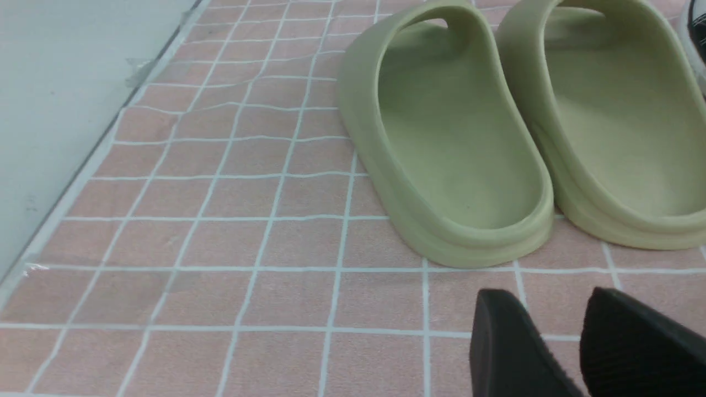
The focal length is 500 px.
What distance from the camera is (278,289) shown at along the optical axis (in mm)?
276

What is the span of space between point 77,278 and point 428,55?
0.288 m

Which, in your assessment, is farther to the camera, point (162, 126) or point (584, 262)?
point (162, 126)

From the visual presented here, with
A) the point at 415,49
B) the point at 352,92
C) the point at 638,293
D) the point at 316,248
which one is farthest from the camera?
the point at 415,49

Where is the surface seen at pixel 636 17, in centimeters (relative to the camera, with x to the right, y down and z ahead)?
(17.9, -11.9, 31.7)

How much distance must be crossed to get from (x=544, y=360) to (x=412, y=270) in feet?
0.610

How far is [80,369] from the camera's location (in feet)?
0.839

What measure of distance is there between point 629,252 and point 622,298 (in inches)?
6.96

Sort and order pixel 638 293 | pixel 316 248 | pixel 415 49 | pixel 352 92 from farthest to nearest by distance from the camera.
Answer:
1. pixel 415 49
2. pixel 352 92
3. pixel 316 248
4. pixel 638 293

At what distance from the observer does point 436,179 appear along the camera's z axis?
0.971 ft

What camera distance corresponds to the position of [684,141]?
11.14 inches

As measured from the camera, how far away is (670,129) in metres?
0.293

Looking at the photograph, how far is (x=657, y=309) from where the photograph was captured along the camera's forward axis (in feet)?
0.787

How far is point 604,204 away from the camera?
10.01 inches

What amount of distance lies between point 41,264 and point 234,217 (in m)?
0.121

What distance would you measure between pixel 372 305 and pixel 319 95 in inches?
8.12

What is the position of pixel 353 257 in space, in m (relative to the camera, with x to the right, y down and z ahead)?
(-0.001, 0.030, 0.285)

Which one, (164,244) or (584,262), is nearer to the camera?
(584,262)

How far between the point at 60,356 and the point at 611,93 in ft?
1.192

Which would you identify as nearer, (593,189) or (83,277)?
(593,189)

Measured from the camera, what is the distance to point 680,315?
0.236 metres

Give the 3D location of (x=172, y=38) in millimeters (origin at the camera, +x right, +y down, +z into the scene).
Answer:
(-191, -173, 522)

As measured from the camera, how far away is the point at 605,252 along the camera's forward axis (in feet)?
0.872
